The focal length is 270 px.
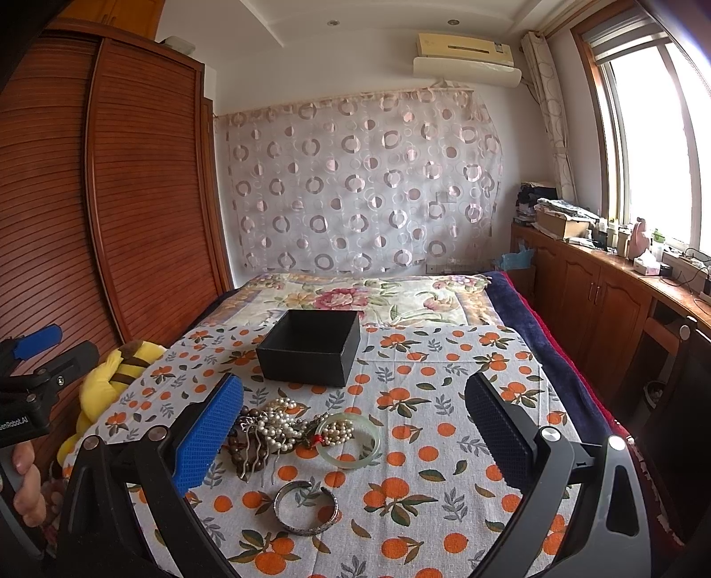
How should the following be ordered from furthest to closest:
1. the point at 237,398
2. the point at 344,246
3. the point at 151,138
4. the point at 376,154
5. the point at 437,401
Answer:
the point at 344,246 > the point at 376,154 > the point at 151,138 > the point at 437,401 > the point at 237,398

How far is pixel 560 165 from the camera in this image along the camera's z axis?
140.2 centimetres

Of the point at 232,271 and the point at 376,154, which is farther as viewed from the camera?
the point at 232,271

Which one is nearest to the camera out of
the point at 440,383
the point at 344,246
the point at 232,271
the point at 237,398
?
the point at 237,398

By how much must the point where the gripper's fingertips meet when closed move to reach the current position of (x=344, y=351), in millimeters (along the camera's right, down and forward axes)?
(-13, 32, 229)

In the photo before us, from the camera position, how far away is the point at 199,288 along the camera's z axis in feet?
4.061

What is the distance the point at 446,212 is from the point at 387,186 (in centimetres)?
50.8

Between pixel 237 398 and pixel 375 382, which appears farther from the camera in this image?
pixel 375 382

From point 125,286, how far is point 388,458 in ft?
3.396

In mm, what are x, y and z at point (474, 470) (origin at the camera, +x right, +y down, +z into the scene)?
(123, 173, 219)

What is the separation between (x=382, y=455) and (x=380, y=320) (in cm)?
85.9

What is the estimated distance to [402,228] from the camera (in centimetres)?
211.2

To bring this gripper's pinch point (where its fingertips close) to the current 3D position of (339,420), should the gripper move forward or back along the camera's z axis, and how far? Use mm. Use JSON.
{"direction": "forward", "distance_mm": 165}

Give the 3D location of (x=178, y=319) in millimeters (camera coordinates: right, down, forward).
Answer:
(-797, 92, 1069)

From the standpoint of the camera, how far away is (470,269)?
2.111 metres

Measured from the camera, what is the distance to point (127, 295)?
0.761m

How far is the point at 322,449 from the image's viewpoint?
250 millimetres

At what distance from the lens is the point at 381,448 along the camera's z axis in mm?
265

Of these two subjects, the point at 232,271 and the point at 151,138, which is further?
the point at 232,271

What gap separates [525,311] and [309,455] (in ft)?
3.587

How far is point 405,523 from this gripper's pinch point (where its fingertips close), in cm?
17.4

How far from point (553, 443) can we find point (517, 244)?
2283 mm

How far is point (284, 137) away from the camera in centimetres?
190.7

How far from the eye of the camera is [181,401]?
0.336 m

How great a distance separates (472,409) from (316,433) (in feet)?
0.708

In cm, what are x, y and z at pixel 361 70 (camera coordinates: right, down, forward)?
(6.8, -184.7, 164.2)

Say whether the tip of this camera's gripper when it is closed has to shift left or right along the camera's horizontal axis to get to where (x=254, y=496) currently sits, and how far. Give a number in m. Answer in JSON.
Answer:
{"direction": "left", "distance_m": 0.100}
